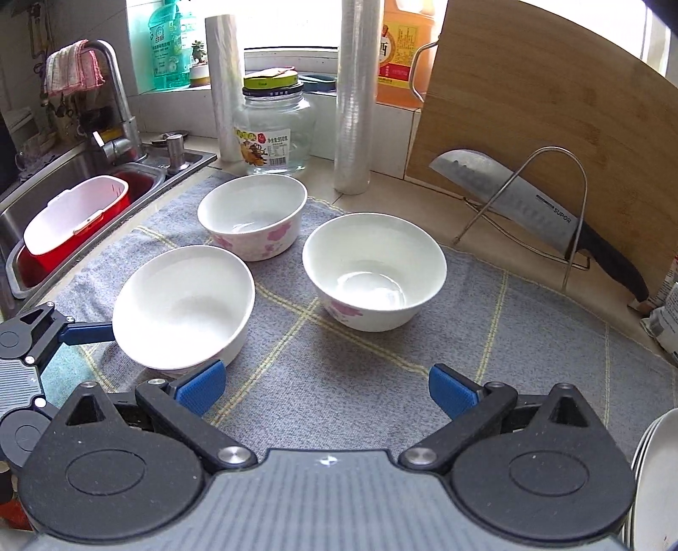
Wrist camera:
The distance from the camera to the surface at [362, 207] comes out to 37.6 cm.
Measured point to point, the surface at [362, 207] and the surface at [282, 327] are 19.6 cm apart.
Seen from the camera, the surface at [487, 99] lies at a depth of 24.9 cm.
The actual distance between the surface at [248, 275] and the surface at [487, 99] is close to 28.8 cm.
